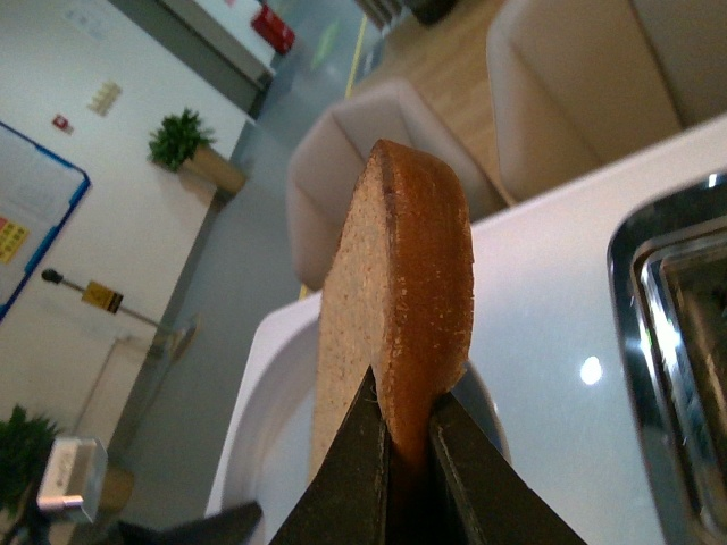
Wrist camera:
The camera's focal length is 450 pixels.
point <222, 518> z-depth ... 273 mm
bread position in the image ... <397, 305>
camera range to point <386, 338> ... 80 mm
